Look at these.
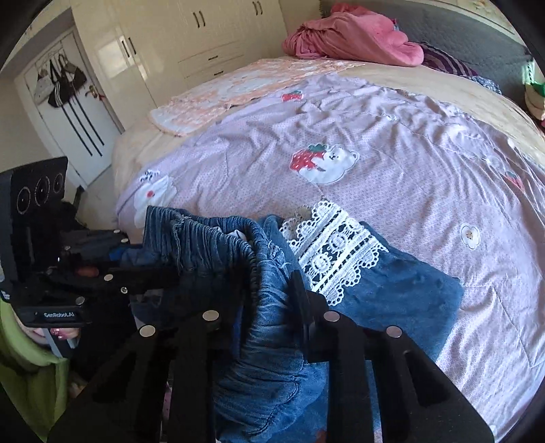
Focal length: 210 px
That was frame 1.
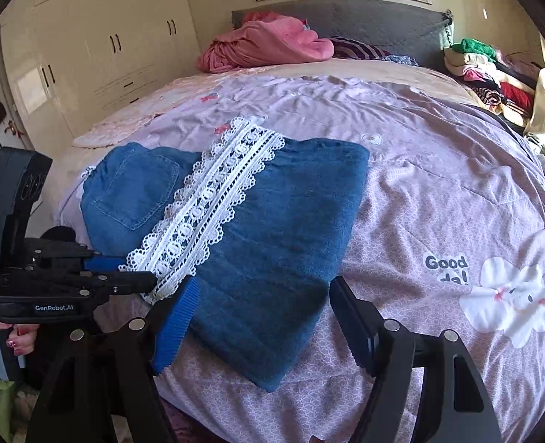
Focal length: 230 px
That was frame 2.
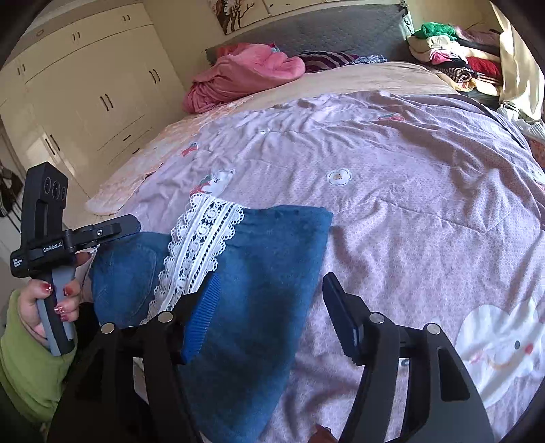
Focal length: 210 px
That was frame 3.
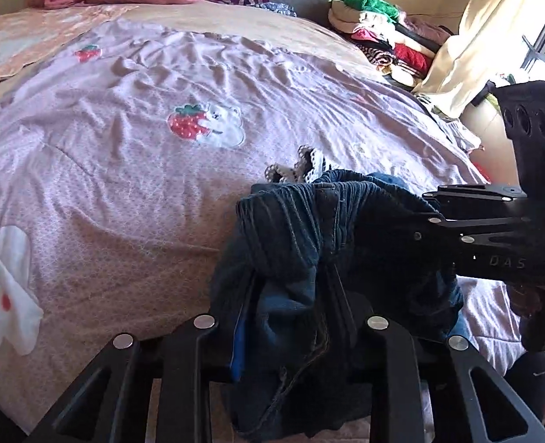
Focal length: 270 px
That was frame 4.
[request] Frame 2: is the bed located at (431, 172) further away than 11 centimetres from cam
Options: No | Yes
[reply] Yes
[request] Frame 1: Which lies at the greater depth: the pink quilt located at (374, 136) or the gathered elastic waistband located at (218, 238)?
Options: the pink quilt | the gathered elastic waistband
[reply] the pink quilt
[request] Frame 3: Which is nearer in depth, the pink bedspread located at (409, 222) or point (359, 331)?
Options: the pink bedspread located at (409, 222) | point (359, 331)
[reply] point (359, 331)
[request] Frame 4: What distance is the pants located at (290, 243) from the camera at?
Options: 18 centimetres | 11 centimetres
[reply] 11 centimetres
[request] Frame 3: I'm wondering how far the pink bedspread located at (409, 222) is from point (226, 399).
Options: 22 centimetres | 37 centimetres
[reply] 22 centimetres
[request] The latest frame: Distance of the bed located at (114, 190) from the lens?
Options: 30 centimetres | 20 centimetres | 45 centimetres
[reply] 20 centimetres
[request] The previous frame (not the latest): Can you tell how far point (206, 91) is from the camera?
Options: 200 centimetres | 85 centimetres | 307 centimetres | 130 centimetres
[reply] 130 centimetres
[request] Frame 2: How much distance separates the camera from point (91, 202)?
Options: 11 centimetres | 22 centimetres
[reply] 22 centimetres
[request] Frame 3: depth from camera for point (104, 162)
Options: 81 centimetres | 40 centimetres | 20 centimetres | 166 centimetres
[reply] 166 centimetres
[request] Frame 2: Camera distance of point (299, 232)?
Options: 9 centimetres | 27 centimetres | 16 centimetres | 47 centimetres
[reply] 16 centimetres
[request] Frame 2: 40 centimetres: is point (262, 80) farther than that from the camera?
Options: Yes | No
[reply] Yes
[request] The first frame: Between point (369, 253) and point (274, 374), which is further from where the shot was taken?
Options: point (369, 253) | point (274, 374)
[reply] point (369, 253)
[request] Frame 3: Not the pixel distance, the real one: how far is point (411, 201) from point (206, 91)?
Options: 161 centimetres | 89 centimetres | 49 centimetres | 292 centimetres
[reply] 161 centimetres
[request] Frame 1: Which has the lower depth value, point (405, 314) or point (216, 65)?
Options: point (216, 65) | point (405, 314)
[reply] point (405, 314)
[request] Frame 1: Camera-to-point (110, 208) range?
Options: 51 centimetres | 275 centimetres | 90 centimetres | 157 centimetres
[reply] 157 centimetres
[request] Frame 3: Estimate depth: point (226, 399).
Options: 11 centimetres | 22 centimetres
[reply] 11 centimetres
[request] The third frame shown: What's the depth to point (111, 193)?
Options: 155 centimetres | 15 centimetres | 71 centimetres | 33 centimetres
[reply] 71 centimetres
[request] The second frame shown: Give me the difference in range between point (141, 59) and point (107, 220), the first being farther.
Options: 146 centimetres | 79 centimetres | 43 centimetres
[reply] 146 centimetres
